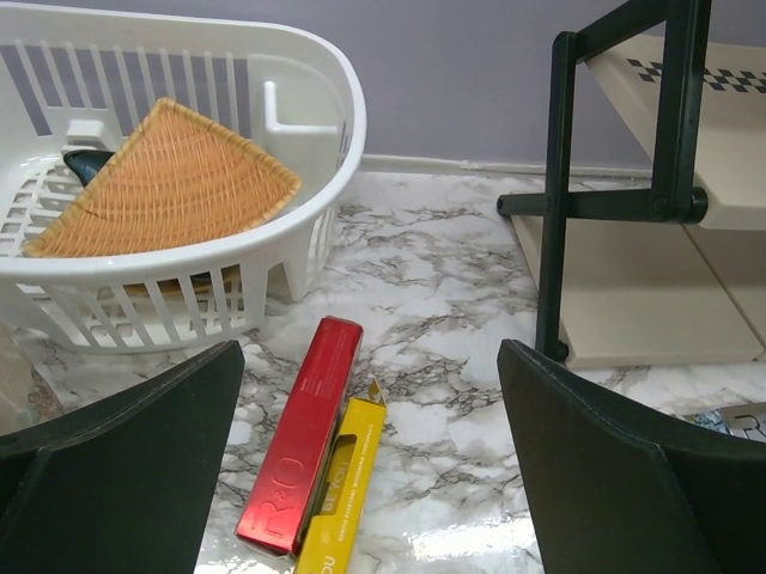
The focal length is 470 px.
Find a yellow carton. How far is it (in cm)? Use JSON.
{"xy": [326, 555], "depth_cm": 31.9}
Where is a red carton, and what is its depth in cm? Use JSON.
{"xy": [278, 513], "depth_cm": 32.3}
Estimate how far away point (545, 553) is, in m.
0.110
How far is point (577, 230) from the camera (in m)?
0.577
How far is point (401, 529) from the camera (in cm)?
37.1
